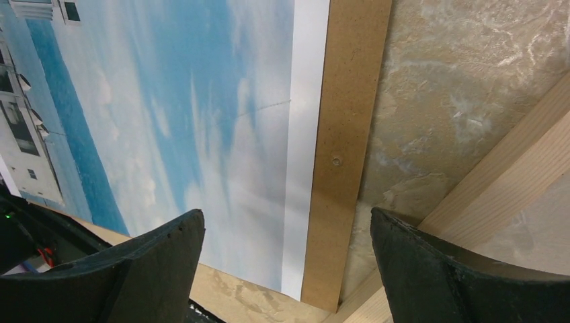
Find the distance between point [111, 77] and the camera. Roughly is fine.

17 cm

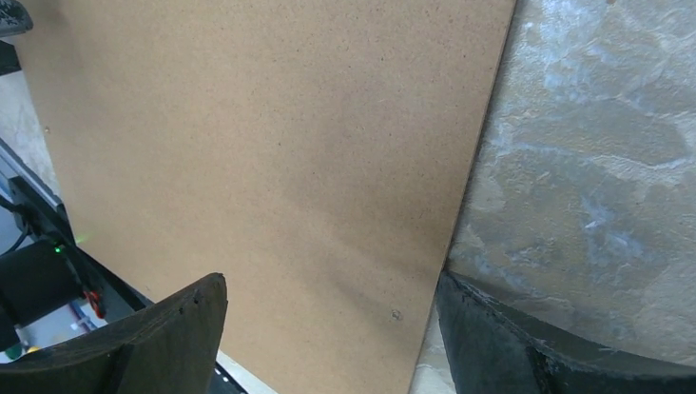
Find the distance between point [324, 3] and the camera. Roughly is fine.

13 cm

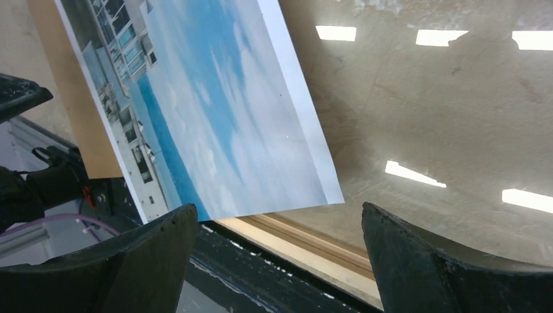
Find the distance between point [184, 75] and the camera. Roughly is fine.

24 cm

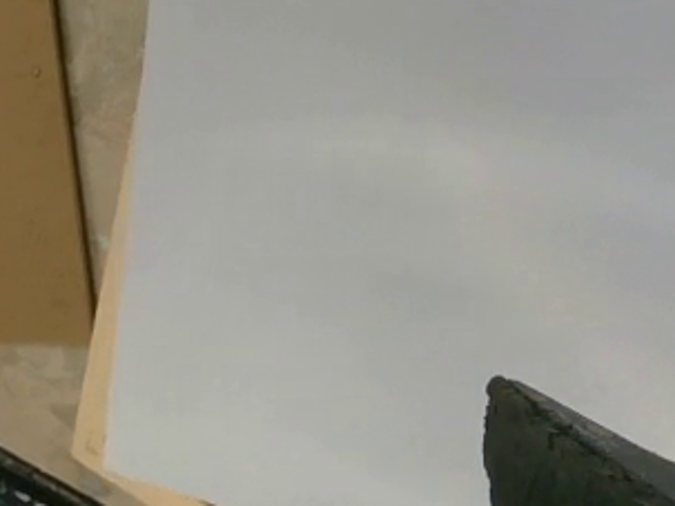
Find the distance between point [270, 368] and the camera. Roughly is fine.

33 cm

